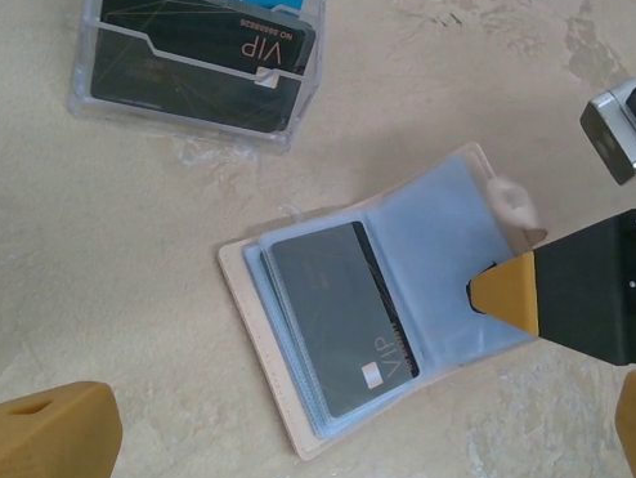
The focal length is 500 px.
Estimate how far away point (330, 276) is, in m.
0.25
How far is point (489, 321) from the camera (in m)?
0.26
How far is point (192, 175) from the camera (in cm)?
24.4
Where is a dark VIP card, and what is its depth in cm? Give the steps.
Location: (346, 320)
Edge pixels: (311, 233), (375, 396)
Size in the image = √((375 − 311)² + (396 − 233)²) = 175 px
Actual size ≈ 8.6 cm
Distance = focal length × actual size ÷ size in the image = 500 × 8.6 ÷ 175 = 24.6 cm
